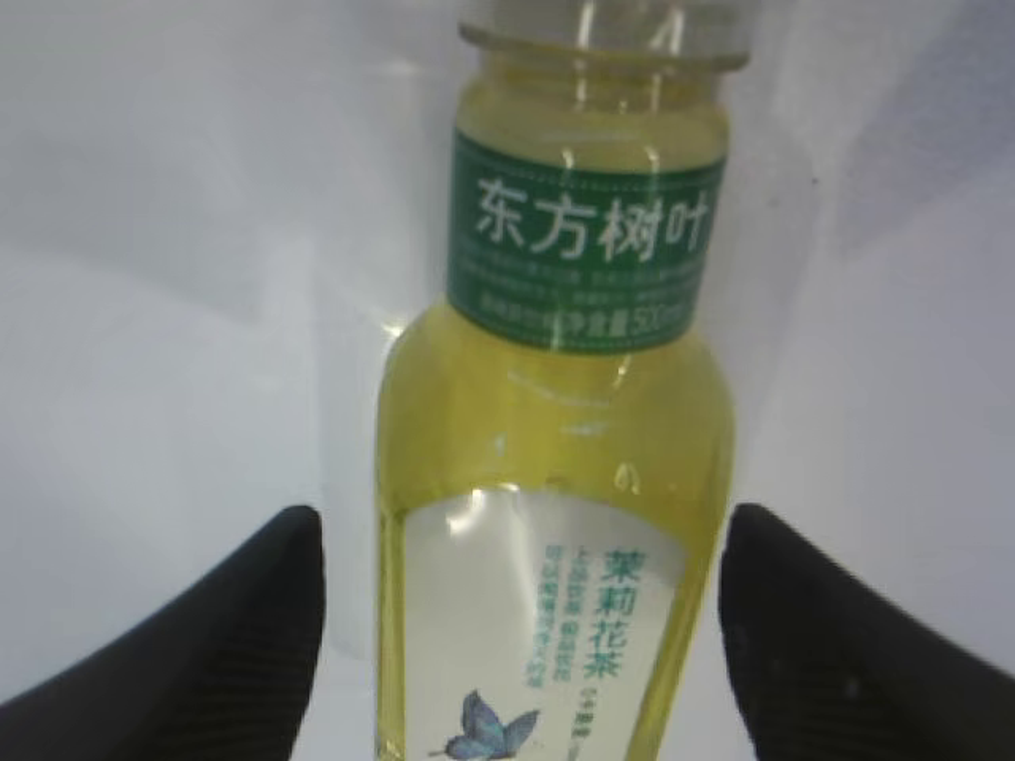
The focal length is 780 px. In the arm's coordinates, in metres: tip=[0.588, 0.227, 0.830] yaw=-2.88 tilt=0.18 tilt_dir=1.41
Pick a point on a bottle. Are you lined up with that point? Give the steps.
Bottle: at (555, 416)
Going straight down, the gripper lands at: (522, 560)
Gap right in the picture ≈ 0.004 m
Gap up in the picture ≈ 0.024 m
Picture right, in the arm's axes = (cos(yaw), sin(yaw)) = (cos(-2.88), sin(-2.88)) = (-0.966, -0.259)
Picture up, in the arm's axes = (-sin(yaw), cos(yaw)) = (0.259, -0.966)
Move = gap right * picture right + gap up * picture up = 0.004 * (-0.966, -0.259) + 0.024 * (0.259, -0.966) = (0.002, -0.024) m
Target = tip + move = (0.588, 0.227) + (0.002, -0.024) = (0.590, 0.203) m
Length of the move = sqrt(0.002^2 + (-0.024)^2) = 0.024 m
Lined up (within 0.02 m)? 0.024 >= 0.02, so no
